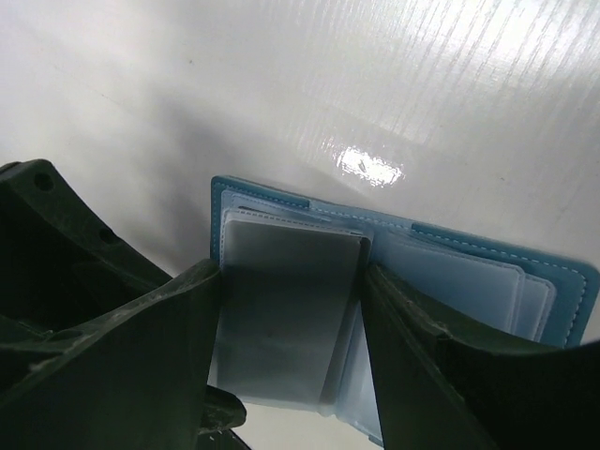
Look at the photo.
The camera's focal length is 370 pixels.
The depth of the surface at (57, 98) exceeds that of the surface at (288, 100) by 10.4 cm.
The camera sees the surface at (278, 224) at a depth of 13.6 cm.
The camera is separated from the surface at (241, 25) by 15.8 cm.
